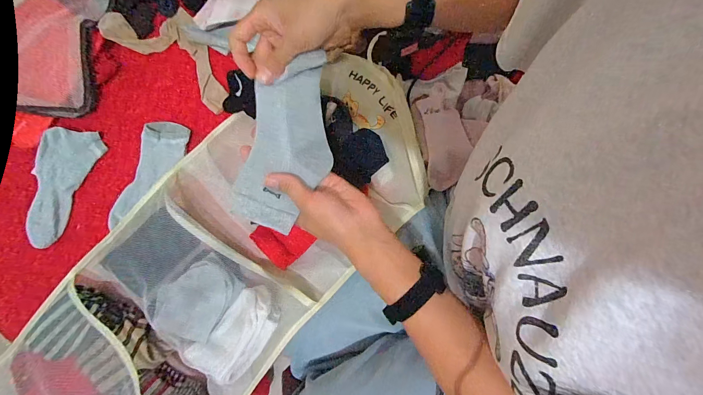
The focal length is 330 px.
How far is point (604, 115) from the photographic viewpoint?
185 mm

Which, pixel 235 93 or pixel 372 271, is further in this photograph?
pixel 235 93

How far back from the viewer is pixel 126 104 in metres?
0.58

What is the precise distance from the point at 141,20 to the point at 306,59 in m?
0.45

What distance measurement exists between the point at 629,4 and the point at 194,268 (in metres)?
0.55

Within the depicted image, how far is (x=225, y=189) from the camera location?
0.55 metres

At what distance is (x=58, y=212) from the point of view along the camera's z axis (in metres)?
0.54

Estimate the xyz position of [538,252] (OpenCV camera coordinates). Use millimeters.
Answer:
(122, 36, 213)

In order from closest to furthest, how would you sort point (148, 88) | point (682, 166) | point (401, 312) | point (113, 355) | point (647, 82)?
point (682, 166), point (647, 82), point (401, 312), point (113, 355), point (148, 88)

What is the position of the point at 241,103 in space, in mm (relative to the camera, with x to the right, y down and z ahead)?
(-182, -155, 540)

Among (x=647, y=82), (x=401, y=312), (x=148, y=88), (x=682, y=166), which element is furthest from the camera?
(x=148, y=88)

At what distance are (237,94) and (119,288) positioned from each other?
35.6cm

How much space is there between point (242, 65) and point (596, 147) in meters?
0.35

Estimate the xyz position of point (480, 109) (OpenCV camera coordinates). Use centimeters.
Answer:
(21.8, -14.9, 55.3)

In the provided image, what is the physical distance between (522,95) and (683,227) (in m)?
0.18

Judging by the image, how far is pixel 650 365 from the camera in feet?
0.54

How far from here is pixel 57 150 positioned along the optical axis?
21.69 inches

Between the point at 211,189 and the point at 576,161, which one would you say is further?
the point at 211,189

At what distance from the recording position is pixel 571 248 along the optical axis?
0.646 feet

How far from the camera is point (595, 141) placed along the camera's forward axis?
0.603ft

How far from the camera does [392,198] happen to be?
56.0 cm

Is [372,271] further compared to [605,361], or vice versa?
[372,271]

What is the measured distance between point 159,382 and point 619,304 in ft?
1.89
